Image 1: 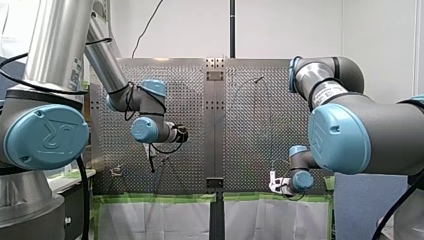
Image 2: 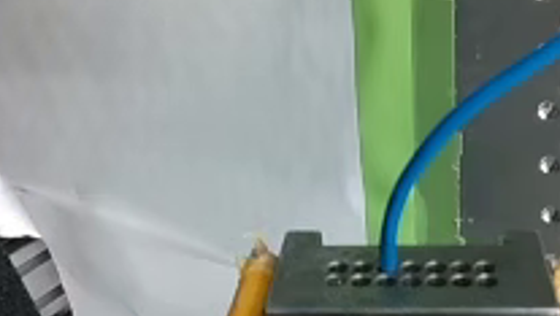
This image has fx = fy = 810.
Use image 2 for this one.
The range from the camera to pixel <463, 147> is 11.1 inches.
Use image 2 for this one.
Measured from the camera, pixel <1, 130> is 19.4 inches away.
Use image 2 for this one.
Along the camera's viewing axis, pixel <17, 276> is 22.1 inches out.
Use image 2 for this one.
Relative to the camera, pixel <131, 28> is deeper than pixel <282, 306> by 9.9 inches.
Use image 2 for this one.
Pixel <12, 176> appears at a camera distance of 20.4 inches.
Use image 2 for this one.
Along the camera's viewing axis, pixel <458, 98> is 10.8 inches out.
